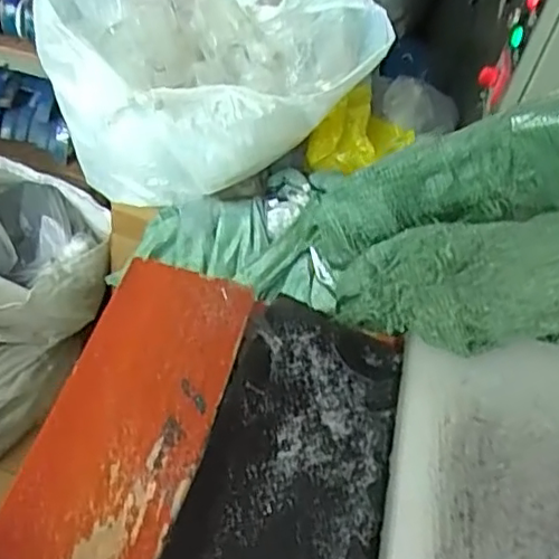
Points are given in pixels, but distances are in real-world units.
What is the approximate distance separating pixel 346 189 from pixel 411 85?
1.009 meters

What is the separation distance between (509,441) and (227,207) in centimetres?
89.2

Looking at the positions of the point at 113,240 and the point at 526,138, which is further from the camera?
the point at 113,240

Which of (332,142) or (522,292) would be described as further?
(332,142)

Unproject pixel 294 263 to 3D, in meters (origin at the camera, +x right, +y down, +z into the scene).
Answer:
(0.028, -0.031, 1.285)

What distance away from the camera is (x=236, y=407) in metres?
0.491

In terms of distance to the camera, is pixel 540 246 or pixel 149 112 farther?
pixel 149 112

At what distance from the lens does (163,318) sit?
541mm

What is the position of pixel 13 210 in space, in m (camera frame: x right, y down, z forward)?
(-0.577, -0.149, 1.429)

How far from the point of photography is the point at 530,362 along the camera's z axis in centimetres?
54.1

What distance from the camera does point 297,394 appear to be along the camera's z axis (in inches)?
20.41

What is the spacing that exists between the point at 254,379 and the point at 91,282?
3.159 feet

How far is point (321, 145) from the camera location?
1386mm

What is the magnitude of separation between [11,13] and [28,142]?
16.00 inches

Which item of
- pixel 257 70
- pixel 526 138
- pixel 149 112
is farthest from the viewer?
pixel 257 70

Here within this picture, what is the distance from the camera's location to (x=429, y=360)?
0.521m

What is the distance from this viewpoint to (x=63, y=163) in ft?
4.840

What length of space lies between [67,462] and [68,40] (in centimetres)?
68.4

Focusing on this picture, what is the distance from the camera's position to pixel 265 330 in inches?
20.92

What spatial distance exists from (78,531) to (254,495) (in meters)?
0.118

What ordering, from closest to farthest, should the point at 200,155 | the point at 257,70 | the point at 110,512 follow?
the point at 110,512 < the point at 200,155 < the point at 257,70

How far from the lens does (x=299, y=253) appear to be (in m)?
1.268

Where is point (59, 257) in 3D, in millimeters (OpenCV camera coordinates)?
(-451, -45, 1356)
